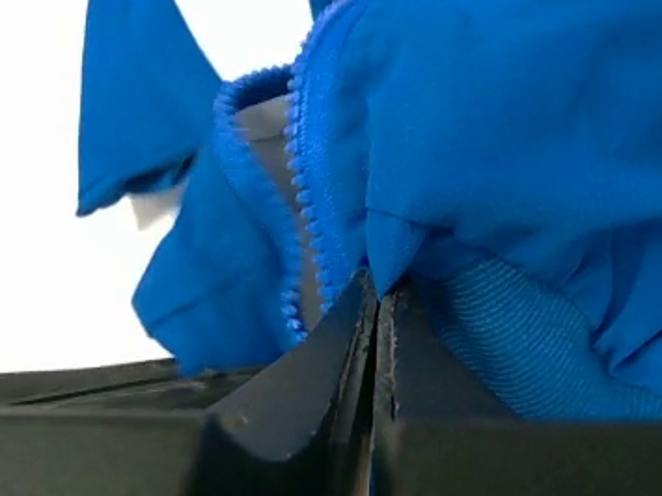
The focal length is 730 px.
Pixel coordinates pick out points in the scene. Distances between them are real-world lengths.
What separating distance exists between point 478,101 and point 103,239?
33.9 cm

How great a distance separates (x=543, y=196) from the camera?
0.15 metres

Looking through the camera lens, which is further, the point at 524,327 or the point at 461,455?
the point at 524,327

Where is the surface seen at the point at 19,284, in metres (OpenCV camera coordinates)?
(-0.196, 0.022, 0.488)

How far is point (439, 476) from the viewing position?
3.2cm

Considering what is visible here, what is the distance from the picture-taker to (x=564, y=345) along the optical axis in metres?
0.16

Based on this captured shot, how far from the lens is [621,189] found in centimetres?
16.7

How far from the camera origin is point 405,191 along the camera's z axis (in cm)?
13.6

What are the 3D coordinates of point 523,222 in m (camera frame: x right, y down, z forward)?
(0.040, -0.005, 0.148)

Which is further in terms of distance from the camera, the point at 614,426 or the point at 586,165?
the point at 586,165

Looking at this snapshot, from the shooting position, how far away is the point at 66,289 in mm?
461

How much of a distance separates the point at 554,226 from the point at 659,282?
51mm

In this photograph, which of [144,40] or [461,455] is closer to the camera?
[461,455]

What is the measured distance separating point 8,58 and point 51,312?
7.16 inches

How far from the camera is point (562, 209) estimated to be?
0.503 ft

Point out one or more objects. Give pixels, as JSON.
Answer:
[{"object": "ribbed hem band", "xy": [515, 336]}]

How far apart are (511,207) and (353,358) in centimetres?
6.0

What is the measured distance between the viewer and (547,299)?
0.522 ft
